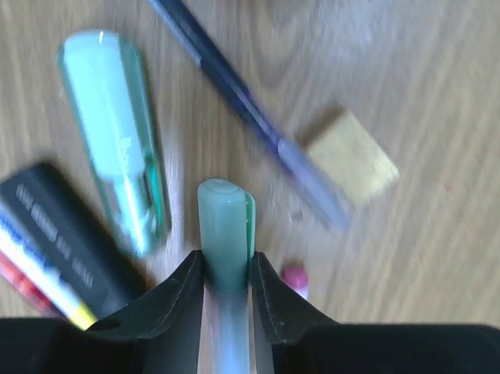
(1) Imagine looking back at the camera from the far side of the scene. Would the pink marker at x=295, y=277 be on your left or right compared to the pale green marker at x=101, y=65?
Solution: left
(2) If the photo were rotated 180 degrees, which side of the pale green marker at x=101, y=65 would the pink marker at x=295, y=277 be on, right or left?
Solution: left
